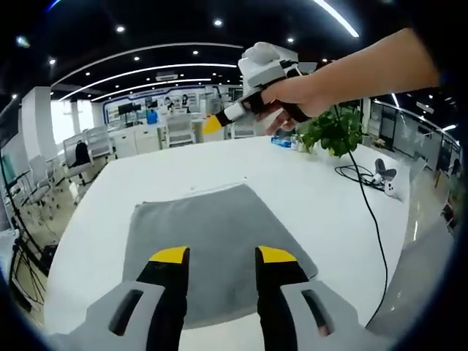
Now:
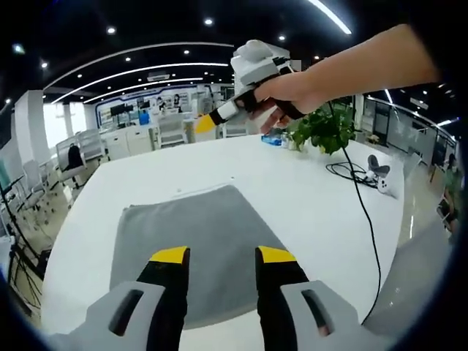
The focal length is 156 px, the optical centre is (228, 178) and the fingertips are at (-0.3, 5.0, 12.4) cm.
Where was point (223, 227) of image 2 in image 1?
[237, 225]
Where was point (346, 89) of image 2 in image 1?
[352, 93]
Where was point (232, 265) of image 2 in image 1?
[246, 263]
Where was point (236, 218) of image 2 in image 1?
[250, 217]
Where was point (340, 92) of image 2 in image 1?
[346, 96]
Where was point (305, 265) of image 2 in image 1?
[320, 265]
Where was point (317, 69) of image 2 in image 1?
[324, 73]
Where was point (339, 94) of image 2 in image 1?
[345, 98]
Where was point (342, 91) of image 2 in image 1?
[348, 95]
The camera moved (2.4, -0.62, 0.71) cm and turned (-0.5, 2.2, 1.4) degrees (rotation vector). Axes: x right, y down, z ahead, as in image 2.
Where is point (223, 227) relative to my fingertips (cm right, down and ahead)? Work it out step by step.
Same point in image 1: (237, 225)
Lens distortion: small
Corrected for the turn = (237, 225) rotated by (0.5, -2.2, -1.4) degrees = (232, 223)
Parallax in x = 232 - 223 = 9 px, too small to triangulate
Depth: about 35.6 cm
Right of the camera: about -1.3 cm
Down from the camera: about 11.4 cm
Offset = (right, down, depth) - fingertips = (-1.3, 11.4, 35.6) - (-0.3, 5.0, 12.4) = (-1.0, 6.4, 23.2) cm
Would the fingertips close on that exact spot? no
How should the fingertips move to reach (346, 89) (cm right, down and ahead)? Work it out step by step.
Same point in image 1: (352, 93)
Lens distortion: too large to triangulate
Depth: about 13.2 cm
Right of the camera: about 15.2 cm
Down from the camera: about -11.6 cm
Offset = (right, down, depth) - fingertips = (15.2, -11.6, 13.2) - (-0.3, 5.0, 12.4) = (15.5, -16.6, 0.8) cm
Would the fingertips close on that exact spot? no
